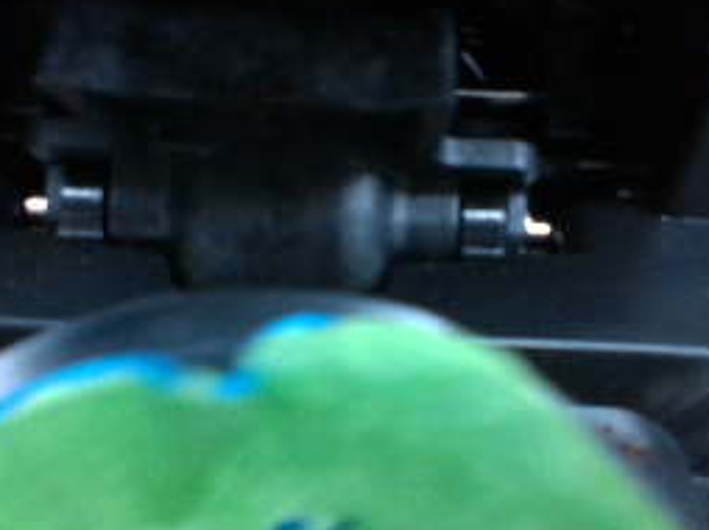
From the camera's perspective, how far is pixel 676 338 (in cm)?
8.6

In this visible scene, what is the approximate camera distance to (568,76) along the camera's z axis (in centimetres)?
10.4

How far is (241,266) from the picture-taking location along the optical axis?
0.286 ft

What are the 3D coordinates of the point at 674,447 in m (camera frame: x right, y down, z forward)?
(0.033, 0.019, 0.087)

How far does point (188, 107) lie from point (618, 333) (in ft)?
0.16

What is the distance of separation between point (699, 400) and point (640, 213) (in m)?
0.02

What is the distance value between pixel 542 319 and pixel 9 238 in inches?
2.23

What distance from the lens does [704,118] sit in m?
0.09

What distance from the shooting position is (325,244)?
0.09 m

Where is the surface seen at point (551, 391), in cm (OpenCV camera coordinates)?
(2.1, 1.3, 8.9)

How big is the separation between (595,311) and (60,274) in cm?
5.5

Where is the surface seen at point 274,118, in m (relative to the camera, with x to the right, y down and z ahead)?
(-0.006, -0.012, 0.068)

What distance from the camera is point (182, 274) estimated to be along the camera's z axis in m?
0.09

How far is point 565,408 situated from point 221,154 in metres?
0.04

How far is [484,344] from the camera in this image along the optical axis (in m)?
0.09

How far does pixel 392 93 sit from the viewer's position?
0.211ft

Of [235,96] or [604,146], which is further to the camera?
[604,146]

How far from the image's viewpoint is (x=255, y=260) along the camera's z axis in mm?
87

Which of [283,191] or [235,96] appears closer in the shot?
[235,96]

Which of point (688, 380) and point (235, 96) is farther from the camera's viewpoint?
point (688, 380)
